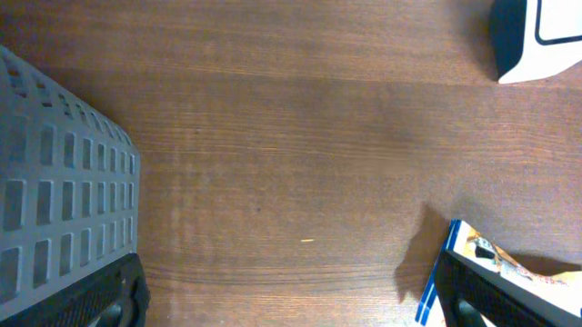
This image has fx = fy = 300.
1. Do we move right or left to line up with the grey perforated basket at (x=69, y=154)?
left
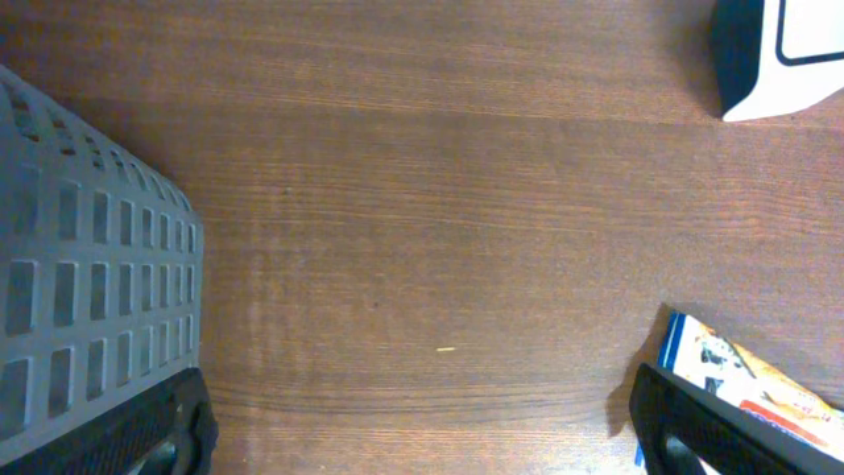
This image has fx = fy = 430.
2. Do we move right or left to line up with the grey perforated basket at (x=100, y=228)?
left
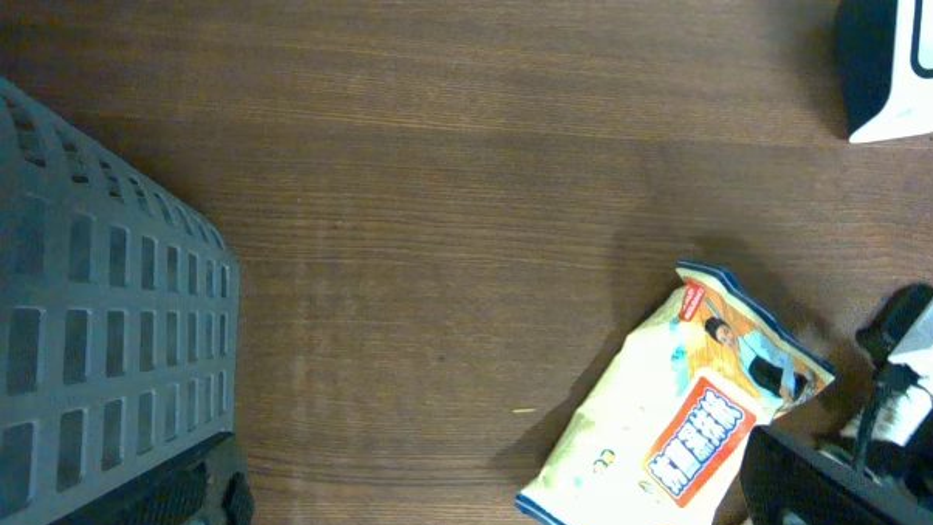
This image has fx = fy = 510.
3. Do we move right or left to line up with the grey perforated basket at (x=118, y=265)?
left
